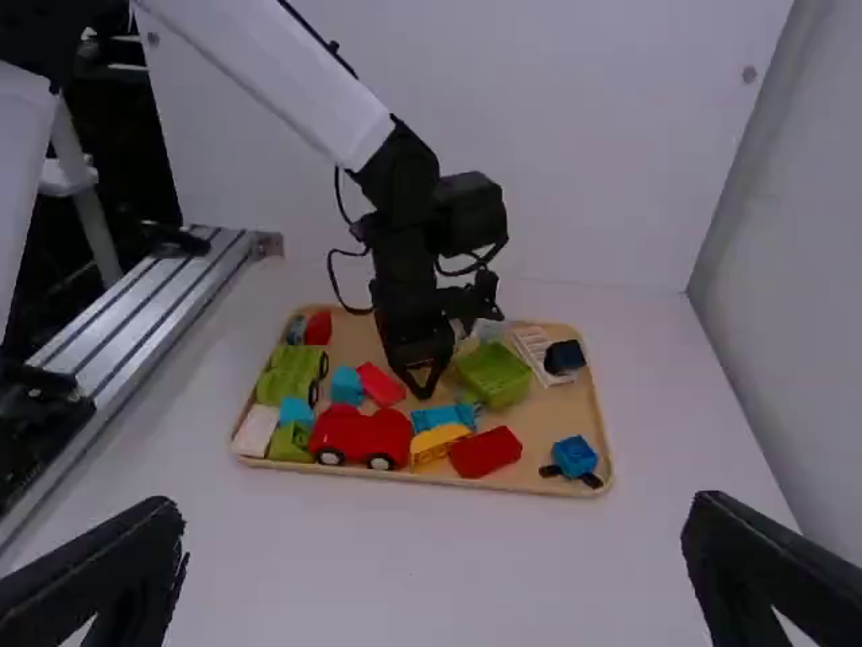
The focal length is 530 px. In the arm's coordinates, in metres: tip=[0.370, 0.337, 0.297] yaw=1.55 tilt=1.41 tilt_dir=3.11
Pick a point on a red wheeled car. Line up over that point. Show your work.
Red wheeled car: pixel (345, 437)
Going straight down, the gripper lands: below the image
Offset right in the image: about -0.069 m
Offset up in the image: about 0.295 m
Image right, in the arm's axes = (cos(yaw), sin(yaw)) = (cos(1.55), sin(1.55)) = (0.021, 1.000)
Image up, in the arm's axes = (-sin(yaw), cos(yaw)) = (-1.000, 0.021)
Move = offset right * image right + offset up * image up = -0.069 * (0.021, 1.000) + 0.295 * (-1.000, 0.021) = (-0.296, -0.063) m
Target = tip + move = (0.370, 0.337) + (-0.296, -0.063) = (0.074, 0.274) m
Distance to move = sqrt((-0.296)^2 + (-0.063)^2) = 0.303 m
Already lined up (within 0.02 m)? 0.303 >= 0.02, so no
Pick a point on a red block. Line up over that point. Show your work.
Red block: pixel (480, 454)
Going straight down, the gripper lands: below the image
Offset right in the image: about 0.059 m
Offset up in the image: about 0.288 m
Image right, in the arm's axes = (cos(yaw), sin(yaw)) = (cos(1.55), sin(1.55)) = (0.021, 1.000)
Image up, in the arm's axes = (-sin(yaw), cos(yaw)) = (-1.000, 0.021)
Move = offset right * image right + offset up * image up = 0.059 * (0.021, 1.000) + 0.288 * (-1.000, 0.021) = (-0.287, 0.065) m
Target = tip + move = (0.370, 0.337) + (-0.287, 0.065) = (0.083, 0.402) m
Distance to move = sqrt((-0.287)^2 + 0.065^2) = 0.294 m
Already lined up (within 0.02 m)? 0.294 >= 0.02, so no
